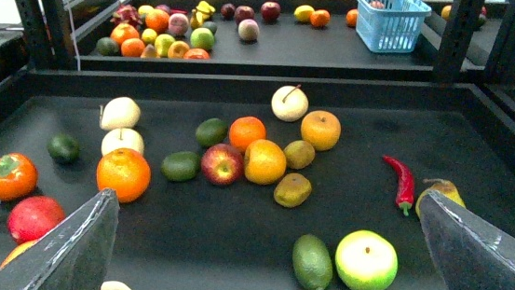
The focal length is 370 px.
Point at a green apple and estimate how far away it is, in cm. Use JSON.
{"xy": [364, 255], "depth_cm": 50.9}
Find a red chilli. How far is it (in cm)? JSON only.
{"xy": [404, 200], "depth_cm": 65.6}
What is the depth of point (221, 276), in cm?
54.9
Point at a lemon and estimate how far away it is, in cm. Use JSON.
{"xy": [303, 13], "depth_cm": 164.2}
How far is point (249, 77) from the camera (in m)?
0.975
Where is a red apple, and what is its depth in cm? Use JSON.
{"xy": [222, 161], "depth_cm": 69.0}
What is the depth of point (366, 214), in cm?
64.7
